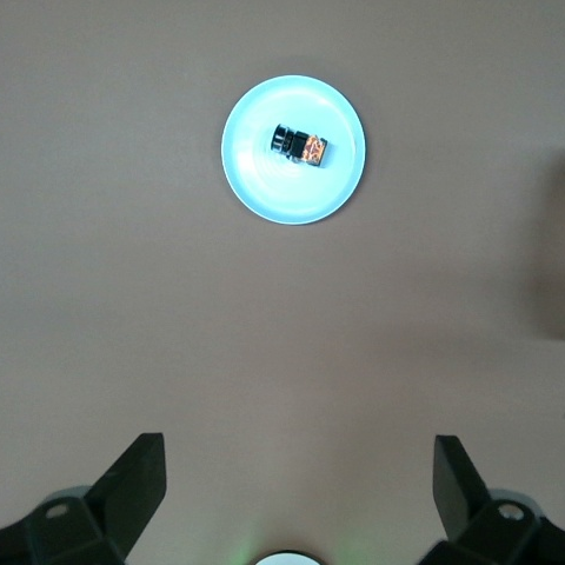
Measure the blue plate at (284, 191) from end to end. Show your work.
Actual span ~ 18.5 cm
Edges: (242, 97), (345, 201)
Span in pixels = sqrt((345 - 242)**2 + (201 - 97)**2) = 146 px
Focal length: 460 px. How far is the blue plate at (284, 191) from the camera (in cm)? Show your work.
Distance = focal length * actual span / span in pixels = 460 * 18.5 / 146 = 58.3 cm
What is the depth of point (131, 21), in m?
0.58
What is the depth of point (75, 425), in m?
0.69
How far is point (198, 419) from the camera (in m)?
0.67
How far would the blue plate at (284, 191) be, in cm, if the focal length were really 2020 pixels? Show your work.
Distance = focal length * actual span / span in pixels = 2020 * 18.5 / 146 = 256.0 cm
